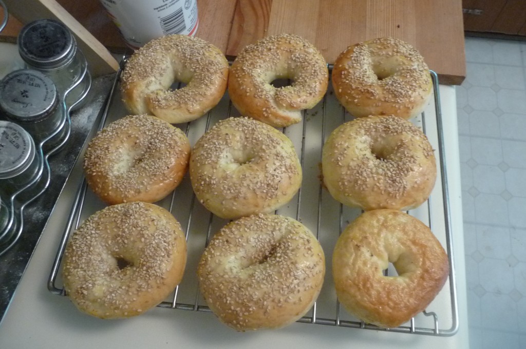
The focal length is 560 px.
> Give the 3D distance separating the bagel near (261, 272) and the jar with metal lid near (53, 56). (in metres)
0.267 metres
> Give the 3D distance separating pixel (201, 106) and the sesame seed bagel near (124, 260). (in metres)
0.163 metres
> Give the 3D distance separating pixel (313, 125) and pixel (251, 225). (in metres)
0.139 metres
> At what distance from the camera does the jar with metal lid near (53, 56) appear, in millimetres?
502 millimetres
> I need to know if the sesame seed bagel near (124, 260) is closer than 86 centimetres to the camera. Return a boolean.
True
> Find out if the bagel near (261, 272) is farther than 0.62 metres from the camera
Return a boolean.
False
